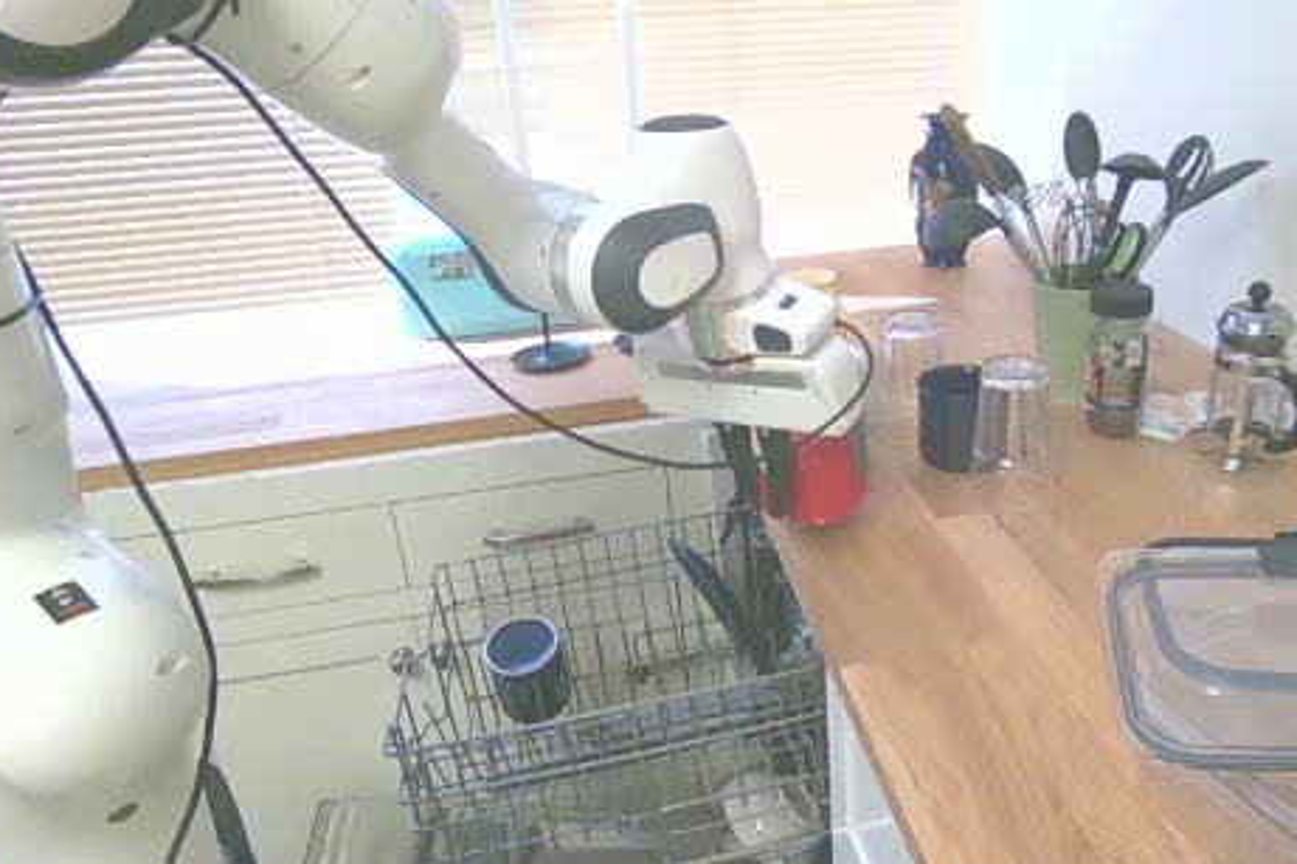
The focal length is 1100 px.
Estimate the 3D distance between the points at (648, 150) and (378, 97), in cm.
22.2
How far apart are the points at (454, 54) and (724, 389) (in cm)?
36.6
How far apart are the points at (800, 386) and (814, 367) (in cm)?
3.2
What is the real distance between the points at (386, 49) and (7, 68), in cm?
18.0
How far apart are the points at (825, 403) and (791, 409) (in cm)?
3.4
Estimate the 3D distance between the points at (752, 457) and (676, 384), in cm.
9.0
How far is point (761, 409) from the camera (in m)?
0.90
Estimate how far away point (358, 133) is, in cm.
61.8
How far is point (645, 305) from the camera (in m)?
0.76
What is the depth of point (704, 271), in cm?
78.2
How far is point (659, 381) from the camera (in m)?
0.94
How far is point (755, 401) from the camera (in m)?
0.90
